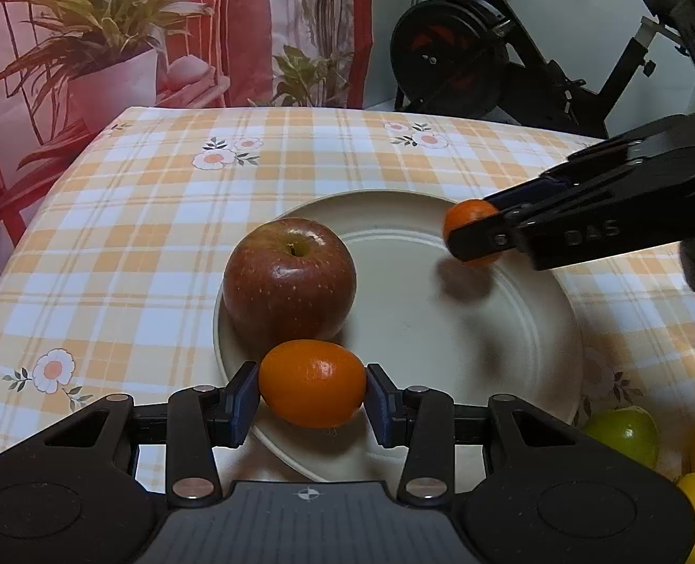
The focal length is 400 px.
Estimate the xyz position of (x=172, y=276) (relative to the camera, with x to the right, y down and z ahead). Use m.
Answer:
(-0.110, -0.003, 0.232)

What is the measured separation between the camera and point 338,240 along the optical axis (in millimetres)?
189

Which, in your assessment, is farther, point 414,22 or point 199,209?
point 414,22

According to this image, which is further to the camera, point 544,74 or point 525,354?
point 544,74

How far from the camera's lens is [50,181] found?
1.267ft

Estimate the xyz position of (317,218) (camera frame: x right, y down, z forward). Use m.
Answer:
(-0.019, -0.040, 0.246)

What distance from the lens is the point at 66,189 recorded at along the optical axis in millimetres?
291

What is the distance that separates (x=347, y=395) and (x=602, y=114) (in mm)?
1269

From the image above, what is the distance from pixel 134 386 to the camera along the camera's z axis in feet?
0.588

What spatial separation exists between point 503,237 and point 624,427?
109 millimetres

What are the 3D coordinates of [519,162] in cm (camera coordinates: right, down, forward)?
(18.2, -12.3, 37.4)

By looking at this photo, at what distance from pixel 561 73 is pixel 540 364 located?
105.3 cm

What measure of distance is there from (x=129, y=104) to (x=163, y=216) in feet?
0.973

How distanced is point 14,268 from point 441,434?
1.019 feet

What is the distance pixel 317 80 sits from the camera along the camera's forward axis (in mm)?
795

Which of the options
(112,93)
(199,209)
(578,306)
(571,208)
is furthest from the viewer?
(112,93)

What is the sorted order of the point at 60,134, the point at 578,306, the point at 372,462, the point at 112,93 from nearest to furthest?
the point at 372,462 → the point at 578,306 → the point at 60,134 → the point at 112,93

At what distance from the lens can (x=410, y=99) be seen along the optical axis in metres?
1.427

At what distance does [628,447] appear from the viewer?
0.440 ft

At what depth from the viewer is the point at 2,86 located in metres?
0.266

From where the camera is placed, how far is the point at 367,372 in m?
0.148

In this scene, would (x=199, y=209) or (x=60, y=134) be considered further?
(x=60, y=134)

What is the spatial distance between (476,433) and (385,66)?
1638 mm
